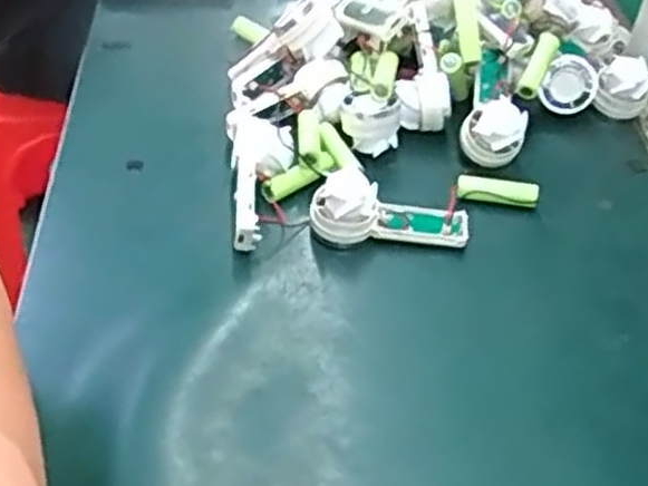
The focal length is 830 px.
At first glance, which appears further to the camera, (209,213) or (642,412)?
(209,213)

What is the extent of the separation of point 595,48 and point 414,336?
1.055 ft

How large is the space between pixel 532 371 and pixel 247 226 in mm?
183

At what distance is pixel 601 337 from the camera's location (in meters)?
0.48

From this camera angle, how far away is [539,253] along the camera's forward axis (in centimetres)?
52.2

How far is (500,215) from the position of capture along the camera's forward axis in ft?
1.77

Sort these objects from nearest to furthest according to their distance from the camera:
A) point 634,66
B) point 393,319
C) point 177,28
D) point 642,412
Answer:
point 642,412, point 393,319, point 634,66, point 177,28

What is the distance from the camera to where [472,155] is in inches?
22.20

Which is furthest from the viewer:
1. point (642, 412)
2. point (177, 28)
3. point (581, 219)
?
point (177, 28)

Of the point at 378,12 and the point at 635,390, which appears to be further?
the point at 378,12

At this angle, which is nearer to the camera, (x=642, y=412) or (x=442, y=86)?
(x=642, y=412)

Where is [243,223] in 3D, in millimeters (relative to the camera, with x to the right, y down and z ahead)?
(-47, -11, 488)

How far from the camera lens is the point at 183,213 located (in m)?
0.54

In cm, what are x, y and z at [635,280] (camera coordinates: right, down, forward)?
(19.2, 2.3, 51.0)

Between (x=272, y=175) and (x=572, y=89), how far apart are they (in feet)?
0.80

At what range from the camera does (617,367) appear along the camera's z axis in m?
0.46

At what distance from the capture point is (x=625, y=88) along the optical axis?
605 mm

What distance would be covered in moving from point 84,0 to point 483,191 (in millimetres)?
837

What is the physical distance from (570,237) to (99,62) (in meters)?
0.38

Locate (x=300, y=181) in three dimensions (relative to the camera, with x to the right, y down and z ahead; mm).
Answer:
(-15, -40, 534)

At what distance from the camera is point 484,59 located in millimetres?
609

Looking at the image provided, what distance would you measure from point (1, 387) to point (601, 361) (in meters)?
0.32

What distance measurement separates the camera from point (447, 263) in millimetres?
511
